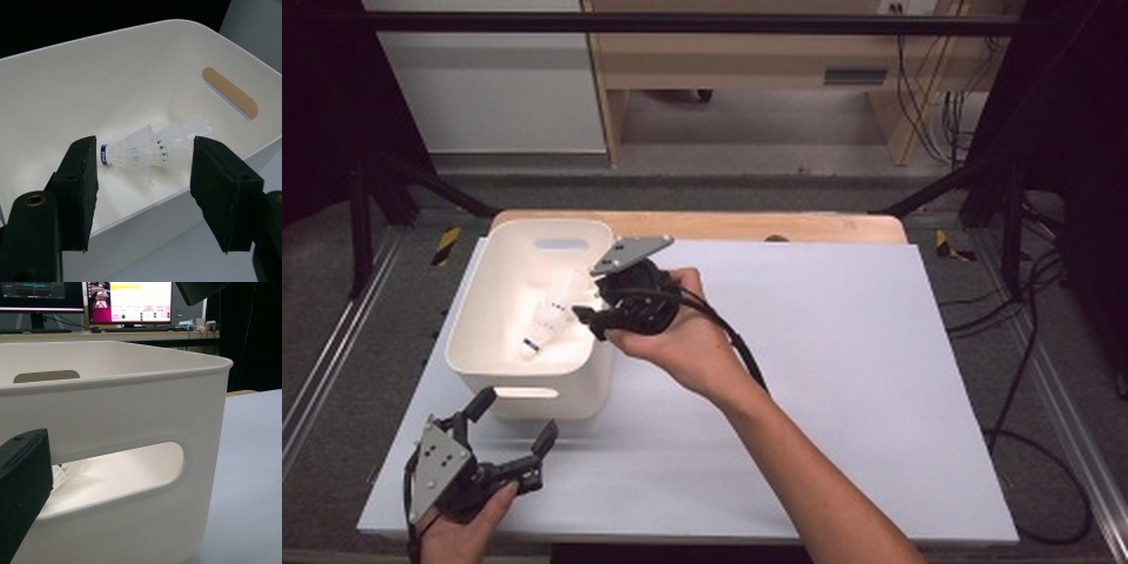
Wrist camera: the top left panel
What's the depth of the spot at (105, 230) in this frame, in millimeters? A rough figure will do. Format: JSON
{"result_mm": 131}
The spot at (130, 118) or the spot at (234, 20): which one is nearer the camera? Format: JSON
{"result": "spot at (130, 118)"}
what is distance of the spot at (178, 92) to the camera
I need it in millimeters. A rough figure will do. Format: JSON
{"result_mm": 353}
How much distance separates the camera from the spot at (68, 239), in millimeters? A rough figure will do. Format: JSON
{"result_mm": 76}
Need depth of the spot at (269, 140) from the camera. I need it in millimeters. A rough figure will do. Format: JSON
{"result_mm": 265}
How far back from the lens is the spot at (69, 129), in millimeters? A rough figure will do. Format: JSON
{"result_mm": 313}
